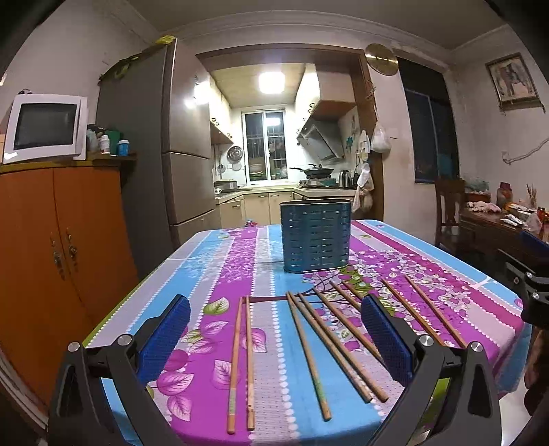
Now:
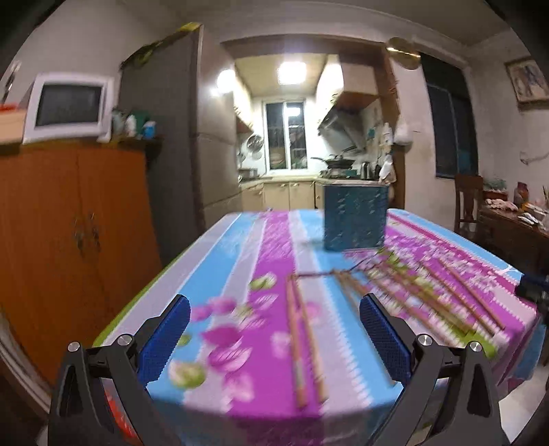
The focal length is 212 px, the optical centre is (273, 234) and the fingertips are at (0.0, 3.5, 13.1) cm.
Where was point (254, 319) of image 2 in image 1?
[201, 346]
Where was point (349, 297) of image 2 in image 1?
[298, 324]
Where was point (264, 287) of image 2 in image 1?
[216, 312]
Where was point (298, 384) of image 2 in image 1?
[230, 411]
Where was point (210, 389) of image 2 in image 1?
[161, 407]
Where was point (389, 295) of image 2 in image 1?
[342, 321]
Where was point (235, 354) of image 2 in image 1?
[179, 379]
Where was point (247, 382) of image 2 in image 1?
[186, 406]
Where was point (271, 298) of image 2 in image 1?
[220, 324]
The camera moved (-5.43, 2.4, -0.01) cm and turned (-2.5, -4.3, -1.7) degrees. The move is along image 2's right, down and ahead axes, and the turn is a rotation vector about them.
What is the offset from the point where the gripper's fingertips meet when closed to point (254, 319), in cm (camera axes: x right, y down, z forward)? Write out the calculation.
In image 1: (201, 346)
Lens distortion: too large to triangulate
Estimated depth ≈ 24.5 cm
Right of the camera ≈ -2.4 cm
Down from the camera ≈ 10.5 cm
From the fingertips = (right, down, depth) − fingertips = (-2.4, 10.5, 24.5) − (0.0, 3.5, 13.1) = (-2.4, 7.0, 11.4) cm
Between the fingers? no
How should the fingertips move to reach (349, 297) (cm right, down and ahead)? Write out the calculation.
In image 1: (298, 324)
Lens distortion: too large to triangulate
Estimated depth ≈ 27.4 cm
Right of the camera ≈ 10.6 cm
Down from the camera ≈ 8.8 cm
From the fingertips = (right, down, depth) − fingertips = (10.6, 8.8, 27.4) − (0.0, 3.5, 13.1) = (10.6, 5.3, 14.3) cm
Between the fingers? no
